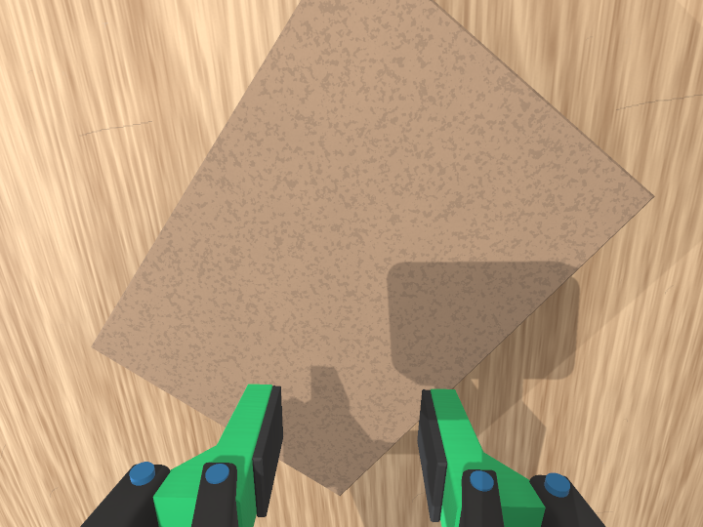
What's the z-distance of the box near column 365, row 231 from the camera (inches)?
6.2 inches
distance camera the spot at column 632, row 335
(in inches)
7.7 inches
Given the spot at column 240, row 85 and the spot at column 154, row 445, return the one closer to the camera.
The spot at column 240, row 85
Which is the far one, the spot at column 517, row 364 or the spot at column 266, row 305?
The spot at column 517, row 364
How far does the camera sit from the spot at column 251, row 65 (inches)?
6.5 inches
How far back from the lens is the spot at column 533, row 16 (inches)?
6.1 inches
